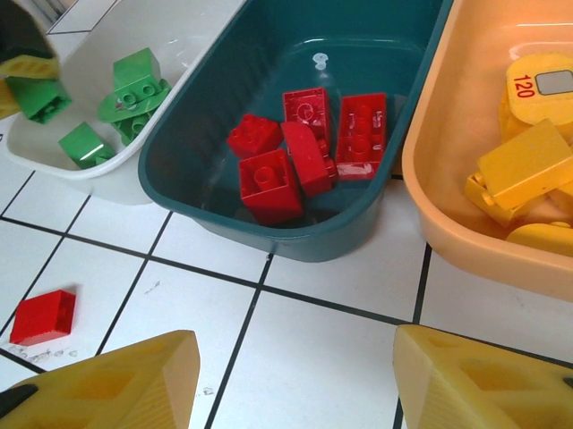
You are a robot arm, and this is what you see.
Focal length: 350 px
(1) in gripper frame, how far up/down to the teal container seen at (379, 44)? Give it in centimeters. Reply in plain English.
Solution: For the arm to point straight at the teal container seen at (379, 44), its up/down shift in the gripper frame is 7.2 centimeters up.
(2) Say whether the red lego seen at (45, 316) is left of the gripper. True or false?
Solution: True
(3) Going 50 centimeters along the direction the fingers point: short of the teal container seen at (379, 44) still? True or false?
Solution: False
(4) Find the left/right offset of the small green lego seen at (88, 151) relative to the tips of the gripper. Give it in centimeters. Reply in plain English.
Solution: To be in line with the small green lego seen at (88, 151), the fingertips should slide 18.6 centimeters left.
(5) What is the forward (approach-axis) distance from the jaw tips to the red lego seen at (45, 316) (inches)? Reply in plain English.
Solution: Looking down the gripper's axis, the fingertips are behind the red lego seen at (45, 316) by 5.1 inches.
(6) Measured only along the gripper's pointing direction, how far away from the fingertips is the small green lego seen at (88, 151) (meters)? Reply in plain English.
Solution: The forward offset of the small green lego seen at (88, 151) from the gripper's fingertips along the approach axis is 0.250 meters.
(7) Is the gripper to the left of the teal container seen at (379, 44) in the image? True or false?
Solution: True
